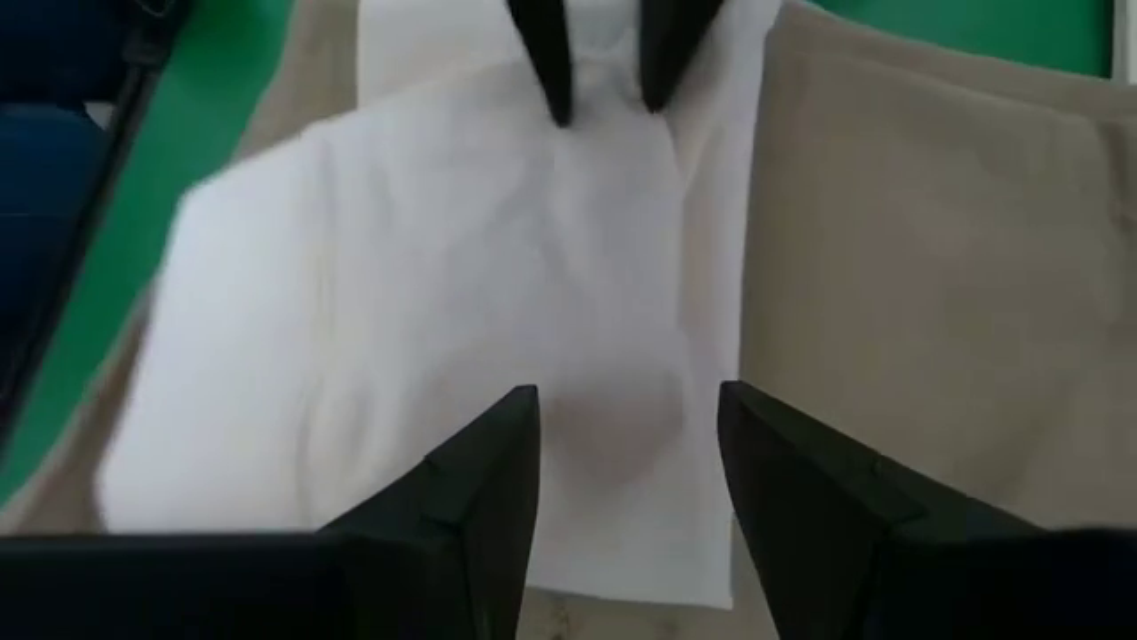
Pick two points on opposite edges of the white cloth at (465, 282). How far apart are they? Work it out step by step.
Real size ~ 15.0 cm
Opposite edges: (166, 259), (740, 304)
Size in pixels = sqrt((740 - 166)**2 + (304 - 259)**2) = 576 px
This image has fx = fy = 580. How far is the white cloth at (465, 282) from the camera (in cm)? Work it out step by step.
Depth = focal length * real size / size in pixels = 580 * 15.0 / 576 = 15.1 cm
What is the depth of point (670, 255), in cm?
13.5
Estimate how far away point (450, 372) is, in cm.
13.5
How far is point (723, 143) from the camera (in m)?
0.139
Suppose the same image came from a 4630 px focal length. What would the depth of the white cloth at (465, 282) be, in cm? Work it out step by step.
Depth = focal length * real size / size in pixels = 4630 * 15.0 / 576 = 120.6 cm
